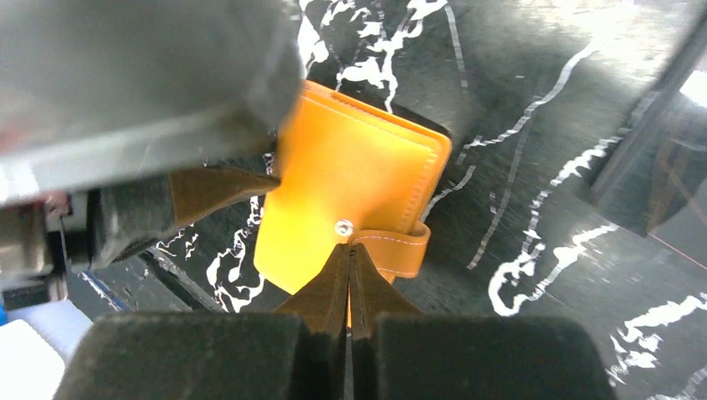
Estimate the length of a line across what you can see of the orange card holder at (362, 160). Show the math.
Real size ~ 6.7 cm
Edges: (281, 183), (419, 216)
Size in pixels = sqrt((419 - 281)**2 + (216 - 183)**2) = 142 px
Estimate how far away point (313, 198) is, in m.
0.169
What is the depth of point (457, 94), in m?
0.144
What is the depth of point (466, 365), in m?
0.031
